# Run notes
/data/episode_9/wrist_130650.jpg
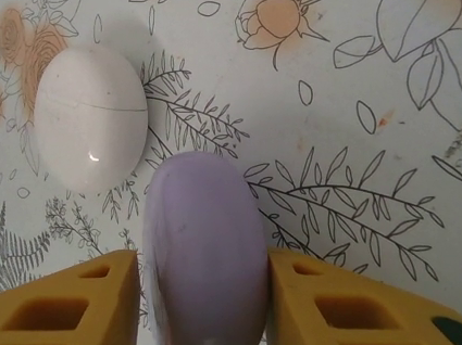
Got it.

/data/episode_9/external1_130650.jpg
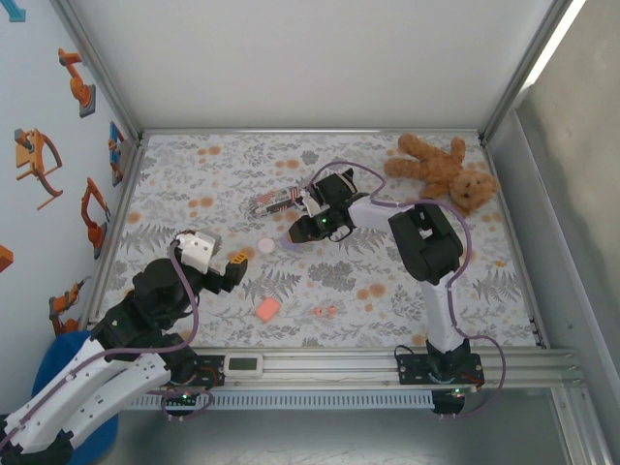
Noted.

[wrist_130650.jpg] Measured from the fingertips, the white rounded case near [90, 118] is 0.058 meters away.
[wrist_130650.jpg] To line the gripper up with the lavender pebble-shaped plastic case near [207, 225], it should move 0.001 meters to the right and 0.013 meters up.
